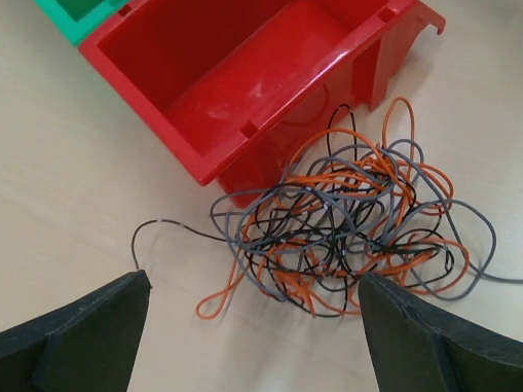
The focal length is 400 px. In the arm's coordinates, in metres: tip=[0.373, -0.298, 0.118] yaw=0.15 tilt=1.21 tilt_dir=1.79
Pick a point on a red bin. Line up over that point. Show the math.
Red bin: pixel (246, 70)
Going straight down, the gripper lands at: (292, 312)
Error right in the image ≈ -0.027 m
Error up in the image ≈ 0.174 m
Image right, in the arm's axes = (cos(yaw), sin(yaw)) = (cos(0.15), sin(0.15)) = (0.989, 0.149)
Image up, in the arm's axes = (-sin(yaw), cos(yaw)) = (-0.149, 0.989)
Move = error right × image right + error up × image up = -0.027 × (0.989, 0.149) + 0.174 × (-0.149, 0.989) = (-0.053, 0.168) m
Target = tip + move = (0.373, -0.298) + (-0.053, 0.168) = (0.320, -0.130) m
Distance to move = √((-0.053)² + 0.168²) = 0.176 m
Lined up to begin with (within 0.02 m)? 0.176 ≥ 0.02, so no
